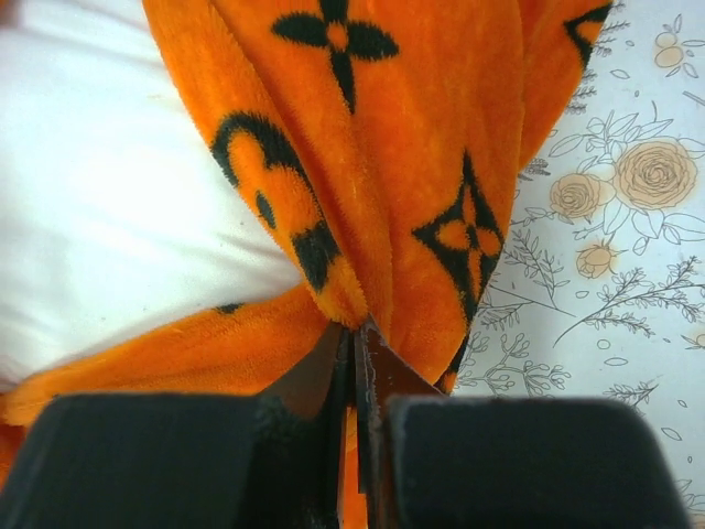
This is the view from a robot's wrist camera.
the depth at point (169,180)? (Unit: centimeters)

Point (169,180) sits about 16.4 cm away.

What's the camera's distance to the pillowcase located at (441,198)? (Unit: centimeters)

Estimated at 18.6 cm.

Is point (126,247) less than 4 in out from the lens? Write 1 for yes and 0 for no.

0

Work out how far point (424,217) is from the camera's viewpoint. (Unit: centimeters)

It's 17.9 cm away.

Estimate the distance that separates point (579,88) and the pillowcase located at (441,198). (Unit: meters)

They're about 0.138 m apart.

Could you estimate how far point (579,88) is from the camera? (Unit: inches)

The camera is 9.9 in from point (579,88).

